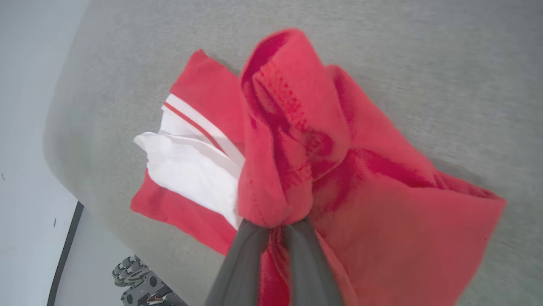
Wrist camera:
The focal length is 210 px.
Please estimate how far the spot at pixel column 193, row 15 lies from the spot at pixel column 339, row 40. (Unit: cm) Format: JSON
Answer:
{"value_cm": 18.7}
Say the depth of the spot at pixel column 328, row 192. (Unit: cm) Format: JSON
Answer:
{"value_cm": 14.0}
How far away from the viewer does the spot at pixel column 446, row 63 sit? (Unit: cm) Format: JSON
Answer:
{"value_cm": 13.9}
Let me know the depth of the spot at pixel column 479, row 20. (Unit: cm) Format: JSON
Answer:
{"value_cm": 13.6}
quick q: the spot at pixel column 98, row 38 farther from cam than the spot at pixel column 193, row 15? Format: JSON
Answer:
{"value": true}
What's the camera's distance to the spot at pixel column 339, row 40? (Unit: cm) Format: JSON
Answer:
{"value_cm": 17.0}
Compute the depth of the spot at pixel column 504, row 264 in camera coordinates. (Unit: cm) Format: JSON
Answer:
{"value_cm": 11.3}
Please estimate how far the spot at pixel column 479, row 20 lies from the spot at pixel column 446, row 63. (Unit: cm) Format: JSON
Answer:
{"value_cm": 4.0}
